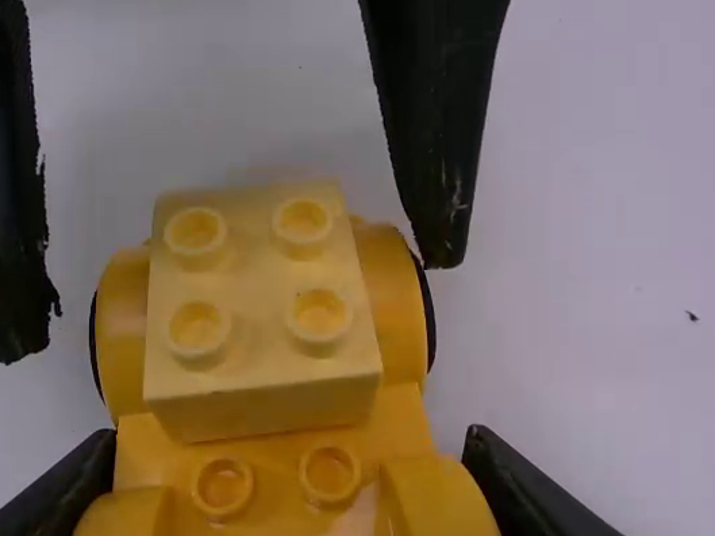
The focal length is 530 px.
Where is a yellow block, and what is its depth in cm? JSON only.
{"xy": [261, 343], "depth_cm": 7.6}
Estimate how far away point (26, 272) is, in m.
0.088
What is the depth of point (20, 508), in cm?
6.8
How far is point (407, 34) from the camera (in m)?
0.079
